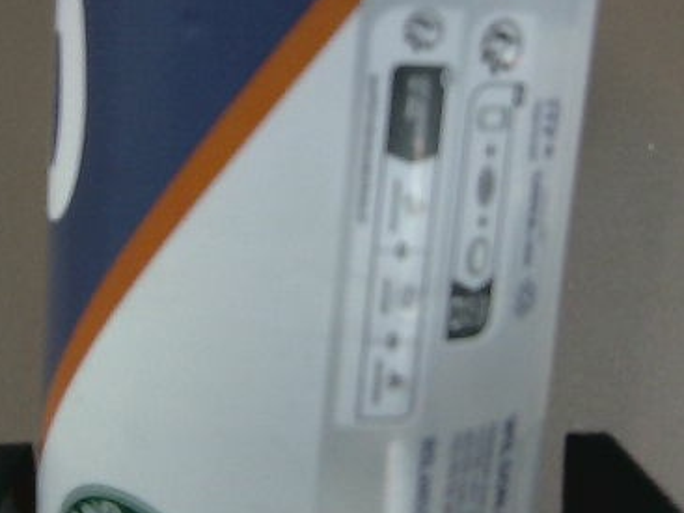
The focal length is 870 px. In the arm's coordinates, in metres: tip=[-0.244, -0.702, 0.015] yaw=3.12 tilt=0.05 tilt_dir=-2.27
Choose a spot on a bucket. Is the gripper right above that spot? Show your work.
Bucket: at (338, 107)
Going straight down, the gripper lands at: (287, 430)
Offset right in the picture ≈ -0.001 m
Offset up in the picture ≈ 0.066 m
Picture right, in the arm's axes = (cos(yaw), sin(yaw)) = (cos(3.12), sin(3.12)) = (-1.000, 0.022)
Picture up, in the arm's axes = (-sin(yaw), cos(yaw)) = (-0.022, -1.000)
Move = offset right · picture right + offset up · picture up = -0.001 · (-1.000, 0.022) + 0.066 · (-0.022, -1.000) = (0.000, -0.066) m
New position = tip + move = (-0.244, -0.702) + (0.000, -0.066) = (-0.244, -0.768) m
Length of the move = √(0.000² + (-0.066)²) = 0.066 m
Lined up (within 0.02 m)? 0.066 ≥ 0.02, so no
